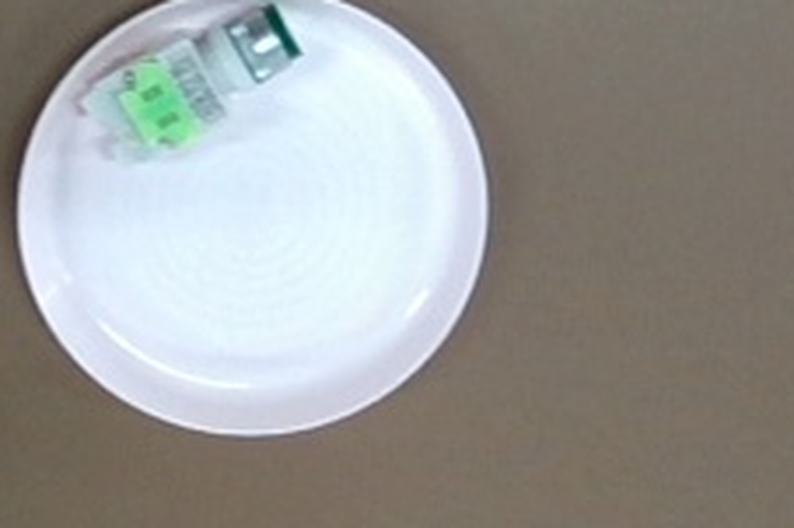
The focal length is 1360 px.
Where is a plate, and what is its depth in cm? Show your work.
Pixel: (253, 281)
Opposite edges: (19, 211), (487, 211)
Span in pixels = 487 - 19 = 468 px
Real span ≈ 18.7 cm
Depth = focal length · real span / span in pixels = 1360 · 18.7 / 468 = 54.3 cm
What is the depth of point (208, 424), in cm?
56.0
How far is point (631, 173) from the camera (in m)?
0.551
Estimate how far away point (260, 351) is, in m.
0.566
